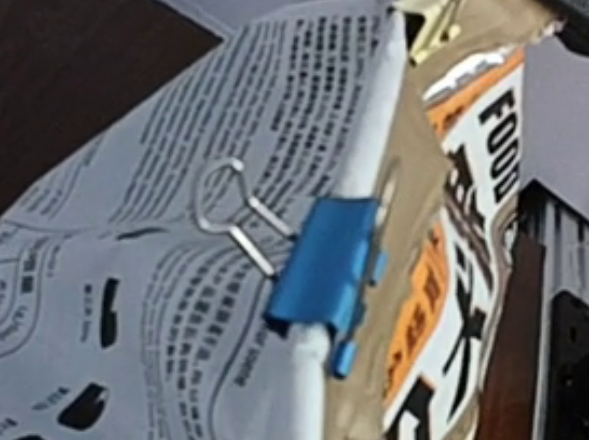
Q1. Of pixel (149, 374) and pixel (333, 270), which is a longer way from the camera?
A1. pixel (149, 374)

Q2. Of pixel (531, 341) and pixel (372, 283), which is a longer way from the camera?
A2. pixel (531, 341)

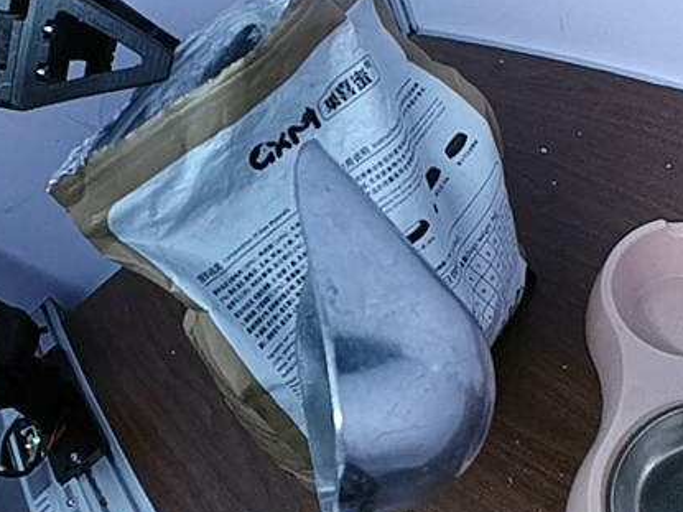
Q3. Of pixel (346, 415) and pixel (479, 117), which is a longer way from the camera?
A3. pixel (479, 117)

Q4. Of pixel (142, 392) and pixel (642, 450), which is a longer way from the camera?
A4. pixel (142, 392)

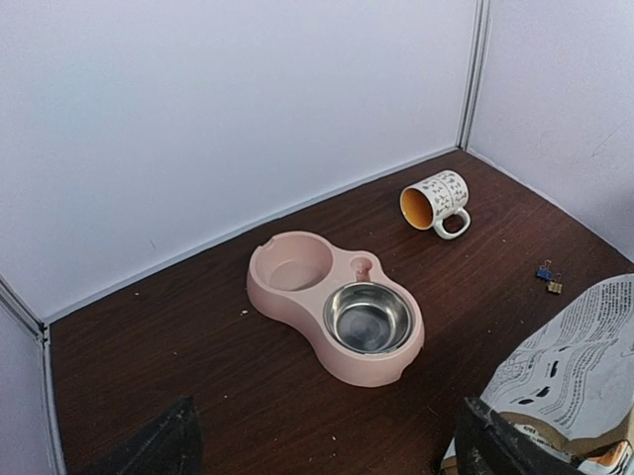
Q5. Of pixel (342, 220) and pixel (385, 325), which is a longer way from the camera?
A5. pixel (342, 220)

Q6. Of pixel (497, 439) and pixel (339, 175), which is a longer way from the camera?
A6. pixel (339, 175)

